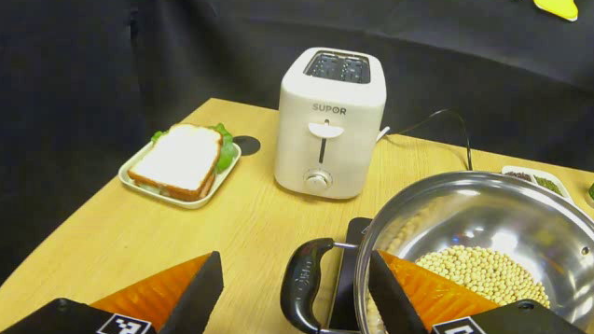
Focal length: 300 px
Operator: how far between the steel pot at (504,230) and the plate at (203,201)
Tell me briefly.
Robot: I'd say 32.1cm.
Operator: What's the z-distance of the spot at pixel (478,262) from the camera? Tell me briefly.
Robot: Approximately 22.5cm.
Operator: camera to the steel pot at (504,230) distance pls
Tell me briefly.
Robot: The camera is 23.6cm from the steel pot at (504,230).
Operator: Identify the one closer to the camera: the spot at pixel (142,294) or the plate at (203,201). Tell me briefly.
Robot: The spot at pixel (142,294) is in front.
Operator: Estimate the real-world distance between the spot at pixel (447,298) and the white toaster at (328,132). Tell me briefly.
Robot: 23.0cm or so.
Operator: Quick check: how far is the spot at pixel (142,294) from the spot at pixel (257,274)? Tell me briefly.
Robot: Roughly 17.5cm in a straight line.
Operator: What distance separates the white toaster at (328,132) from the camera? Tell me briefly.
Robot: Maybe 30.3cm.
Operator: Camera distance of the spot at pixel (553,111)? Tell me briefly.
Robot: Maybe 50.4cm.
